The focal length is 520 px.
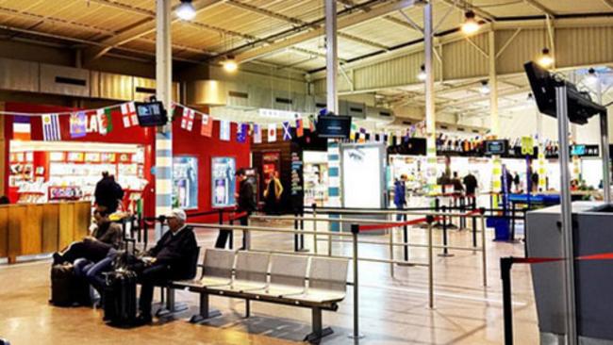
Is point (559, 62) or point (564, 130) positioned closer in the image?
point (564, 130)

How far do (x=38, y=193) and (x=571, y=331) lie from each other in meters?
12.4

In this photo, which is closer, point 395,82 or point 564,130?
point 564,130

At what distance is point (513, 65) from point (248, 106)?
8.48 m

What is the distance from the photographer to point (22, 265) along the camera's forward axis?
9.10 metres

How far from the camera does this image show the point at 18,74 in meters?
12.9

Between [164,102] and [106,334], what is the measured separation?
17.0 ft

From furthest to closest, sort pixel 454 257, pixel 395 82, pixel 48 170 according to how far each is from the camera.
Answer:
pixel 395 82 > pixel 48 170 > pixel 454 257

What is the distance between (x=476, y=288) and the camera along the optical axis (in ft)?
21.5

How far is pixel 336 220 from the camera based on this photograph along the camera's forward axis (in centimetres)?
596

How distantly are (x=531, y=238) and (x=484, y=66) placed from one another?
571 inches

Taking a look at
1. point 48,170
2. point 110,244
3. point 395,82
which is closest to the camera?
point 110,244

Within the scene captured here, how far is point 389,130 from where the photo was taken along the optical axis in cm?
2575

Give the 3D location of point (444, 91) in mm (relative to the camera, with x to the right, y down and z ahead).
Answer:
(6158, -3594, 23297)

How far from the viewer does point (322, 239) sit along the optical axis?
1132cm

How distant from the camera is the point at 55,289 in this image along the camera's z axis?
6148 mm

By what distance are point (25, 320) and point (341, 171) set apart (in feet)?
26.3

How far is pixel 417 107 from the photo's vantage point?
89.6ft

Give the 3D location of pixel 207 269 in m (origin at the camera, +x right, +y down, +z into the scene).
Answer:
(-1.06, 1.04, 5.62)

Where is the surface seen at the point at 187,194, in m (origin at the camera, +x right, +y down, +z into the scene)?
(-3.66, 0.68, 16.05)

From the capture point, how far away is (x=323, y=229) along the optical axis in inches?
511

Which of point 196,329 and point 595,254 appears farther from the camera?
point 196,329

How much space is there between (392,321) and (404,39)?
1418 cm
